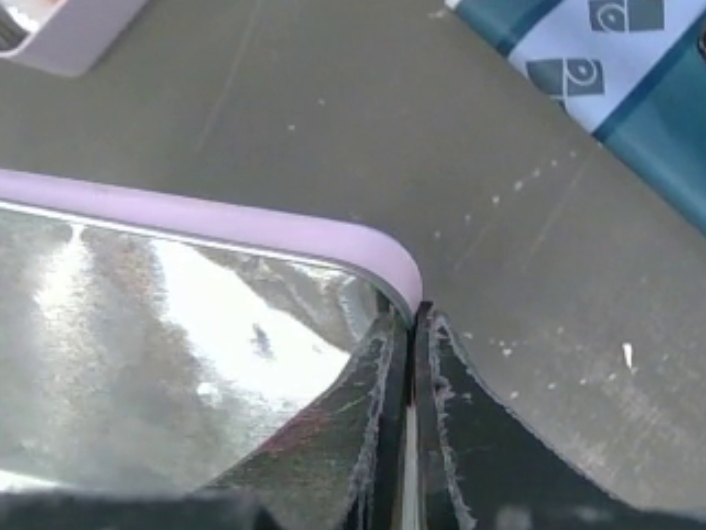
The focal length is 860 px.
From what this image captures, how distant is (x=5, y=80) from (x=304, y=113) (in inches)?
5.40

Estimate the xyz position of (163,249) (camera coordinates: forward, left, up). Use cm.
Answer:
(14.6, 3.1, 0.3)

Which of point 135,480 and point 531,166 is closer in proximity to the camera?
point 135,480

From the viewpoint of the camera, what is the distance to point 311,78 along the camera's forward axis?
1.196ft

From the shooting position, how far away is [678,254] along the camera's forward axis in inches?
13.33

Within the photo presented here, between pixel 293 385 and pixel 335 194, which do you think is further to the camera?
pixel 335 194

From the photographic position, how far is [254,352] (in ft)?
0.52

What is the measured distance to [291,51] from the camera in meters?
0.37

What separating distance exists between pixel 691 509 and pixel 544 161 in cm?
15.4

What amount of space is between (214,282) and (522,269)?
22.4 centimetres

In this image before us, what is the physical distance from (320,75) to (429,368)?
26.6 centimetres

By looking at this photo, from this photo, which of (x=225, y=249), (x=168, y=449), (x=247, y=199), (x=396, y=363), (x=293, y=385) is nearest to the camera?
(x=396, y=363)

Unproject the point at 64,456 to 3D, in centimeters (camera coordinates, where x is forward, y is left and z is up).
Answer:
(19.2, 6.1, -4.0)

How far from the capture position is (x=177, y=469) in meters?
0.18

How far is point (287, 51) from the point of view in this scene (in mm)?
366

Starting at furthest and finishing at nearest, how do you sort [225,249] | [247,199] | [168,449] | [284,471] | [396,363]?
[247,199], [168,449], [225,249], [396,363], [284,471]

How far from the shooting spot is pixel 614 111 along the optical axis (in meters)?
0.32

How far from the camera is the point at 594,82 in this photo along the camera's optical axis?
12.69 inches

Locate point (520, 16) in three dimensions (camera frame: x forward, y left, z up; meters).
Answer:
(0.326, -0.065, 0.097)

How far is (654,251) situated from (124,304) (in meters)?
0.24

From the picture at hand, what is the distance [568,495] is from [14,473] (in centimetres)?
16.0

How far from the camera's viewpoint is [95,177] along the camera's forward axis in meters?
0.39

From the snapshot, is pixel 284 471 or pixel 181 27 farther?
pixel 181 27
